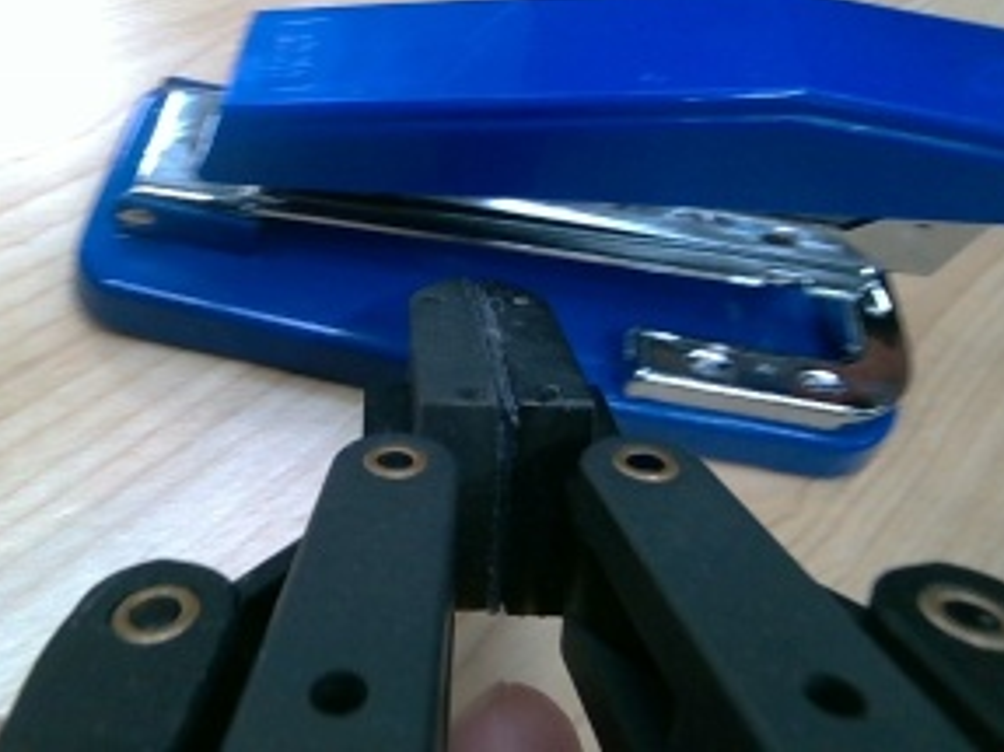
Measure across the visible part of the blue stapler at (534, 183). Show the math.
Physical size ≈ 12.6 cm
Endpoints: (142, 111), (944, 258)
Size in pixels = √((944 − 142)² + (258 − 111)²) = 815 px
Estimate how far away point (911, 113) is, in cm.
8.6
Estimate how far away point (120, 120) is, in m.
0.143
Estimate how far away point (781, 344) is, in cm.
12.2
